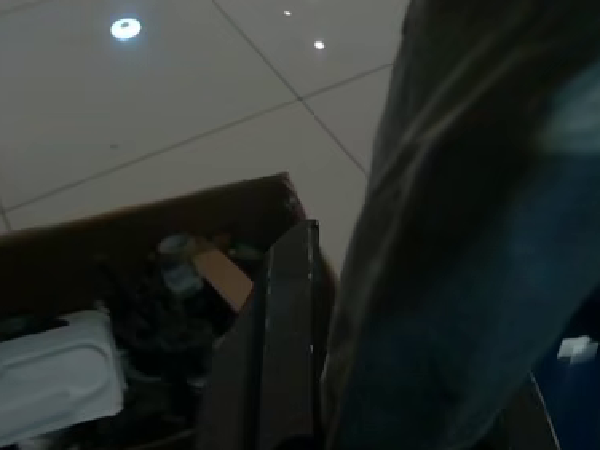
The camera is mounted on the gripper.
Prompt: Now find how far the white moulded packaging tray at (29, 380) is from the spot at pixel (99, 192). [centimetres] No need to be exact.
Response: approximately 39 centimetres

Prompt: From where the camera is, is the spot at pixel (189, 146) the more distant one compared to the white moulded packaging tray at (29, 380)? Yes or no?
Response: yes

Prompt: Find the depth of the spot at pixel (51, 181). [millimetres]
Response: approximately 1043 millimetres

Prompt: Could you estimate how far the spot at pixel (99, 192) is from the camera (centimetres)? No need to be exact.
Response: approximately 103 centimetres

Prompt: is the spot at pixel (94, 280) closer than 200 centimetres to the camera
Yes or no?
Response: yes

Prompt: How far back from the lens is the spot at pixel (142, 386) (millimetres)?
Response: approximately 730 millimetres

